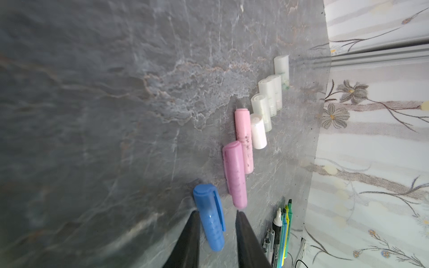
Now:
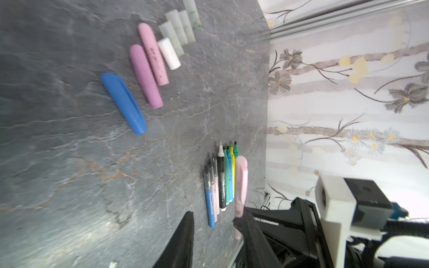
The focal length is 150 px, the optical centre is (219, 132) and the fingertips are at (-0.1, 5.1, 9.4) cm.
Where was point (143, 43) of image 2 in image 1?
[237, 130]
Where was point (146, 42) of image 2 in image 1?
[243, 130]
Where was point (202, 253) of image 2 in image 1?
out of view
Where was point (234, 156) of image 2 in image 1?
[288, 218]
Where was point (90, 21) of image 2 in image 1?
[194, 123]
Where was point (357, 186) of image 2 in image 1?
out of view
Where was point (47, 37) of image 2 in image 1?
[152, 164]
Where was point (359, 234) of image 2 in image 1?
out of view
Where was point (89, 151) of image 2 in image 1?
out of view
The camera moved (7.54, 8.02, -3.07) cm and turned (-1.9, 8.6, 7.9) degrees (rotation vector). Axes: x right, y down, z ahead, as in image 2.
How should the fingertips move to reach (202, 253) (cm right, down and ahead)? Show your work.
Same point in image 1: out of view, so can't triangulate
Estimated depth ~ 27.9 cm
Right of the camera ~ -3.2 cm
Down from the camera ~ 21.2 cm
Offset = (right, down, depth) - fingertips = (-3.2, 21.2, 27.9) - (-0.1, 5.1, 9.4) = (-3.1, 16.1, 18.5) cm
Would closing now pinch that exact spot? no
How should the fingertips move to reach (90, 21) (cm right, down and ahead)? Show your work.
Same point in image 1: (194, 123)
Lens distortion: small
Without the rotation = (194, 123) rotated by (1.9, -8.6, -7.9) degrees = (169, 123)
Parallax in y = 123 - 21 = 102 px
Pixels from centre = 123 - 132 = -9 px
Depth = (focal length * move down - pixels from centre * move ahead) / parallax = (150 * 8.02 - (-9) * (-3.07)) / 102 = (1203 - 27.63) / 102 = 1175.37 / 102 = 11.5 cm
Right of the camera ~ -10.0 cm
Down from the camera ~ -8.0 cm
Offset = (right, down, depth) - fingertips = (-10.0, -8.0, 11.5) - (-0.1, 5.1, 9.4) = (-9.9, -13.1, 2.1) cm
Would closing now pinch that exact spot? no
